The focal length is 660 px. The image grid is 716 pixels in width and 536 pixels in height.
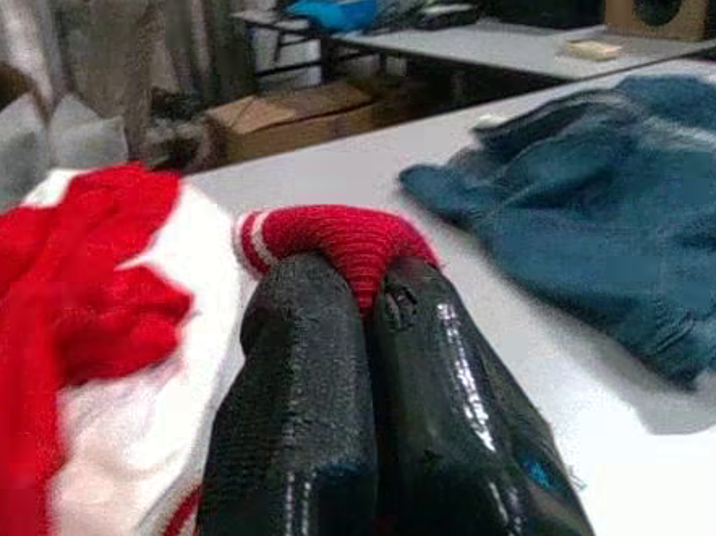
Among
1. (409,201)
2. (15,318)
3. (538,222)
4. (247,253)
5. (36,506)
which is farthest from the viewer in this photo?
(409,201)

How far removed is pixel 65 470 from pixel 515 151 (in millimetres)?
493

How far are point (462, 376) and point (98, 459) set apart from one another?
1.011 feet

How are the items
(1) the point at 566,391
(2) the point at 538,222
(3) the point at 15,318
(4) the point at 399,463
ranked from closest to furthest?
(4) the point at 399,463 → (3) the point at 15,318 → (1) the point at 566,391 → (2) the point at 538,222

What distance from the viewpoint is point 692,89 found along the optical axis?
605mm

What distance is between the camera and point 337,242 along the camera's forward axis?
0.088m

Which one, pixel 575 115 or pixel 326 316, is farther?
pixel 575 115

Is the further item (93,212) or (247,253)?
(93,212)

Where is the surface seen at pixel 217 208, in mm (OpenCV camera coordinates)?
(-140, -60, 658)

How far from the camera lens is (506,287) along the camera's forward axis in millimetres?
503

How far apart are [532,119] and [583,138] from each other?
6.6 centimetres

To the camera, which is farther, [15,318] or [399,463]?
[15,318]

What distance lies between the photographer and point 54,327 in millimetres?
328

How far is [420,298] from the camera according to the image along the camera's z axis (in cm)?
7.7

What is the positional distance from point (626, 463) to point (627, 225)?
0.239m

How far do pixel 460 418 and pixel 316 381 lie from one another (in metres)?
0.014

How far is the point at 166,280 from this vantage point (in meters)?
0.476

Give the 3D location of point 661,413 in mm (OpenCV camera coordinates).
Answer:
(163, 78, 378)

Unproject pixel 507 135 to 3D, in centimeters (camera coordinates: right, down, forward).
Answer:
(14.4, -12.9, 65.1)

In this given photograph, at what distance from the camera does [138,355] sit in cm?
39.3

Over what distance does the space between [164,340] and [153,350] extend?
0.036ft

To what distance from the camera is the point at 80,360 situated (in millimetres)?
356

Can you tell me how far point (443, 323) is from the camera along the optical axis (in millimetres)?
73
